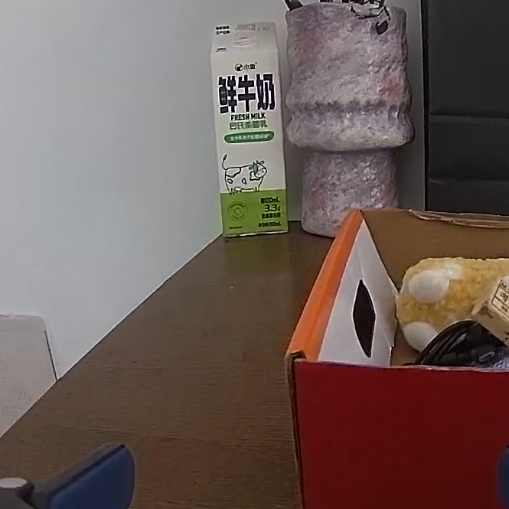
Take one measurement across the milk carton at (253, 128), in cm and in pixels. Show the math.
Actual size ≈ 7.0 cm
Edges: (216, 131), (281, 126)
Size in the image = sqrt((281 - 216)^2 + (131 - 126)^2) = 65 px
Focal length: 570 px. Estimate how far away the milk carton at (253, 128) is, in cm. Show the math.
Distance = focal length * actual size / size in the image = 570 * 7.0 / 65 = 61.4 cm
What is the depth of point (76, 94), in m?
0.691
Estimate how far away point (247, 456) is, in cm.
25.4
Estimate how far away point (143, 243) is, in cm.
75.5
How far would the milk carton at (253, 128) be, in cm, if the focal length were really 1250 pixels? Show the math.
Distance = focal length * actual size / size in the image = 1250 * 7.0 / 65 = 134.6 cm
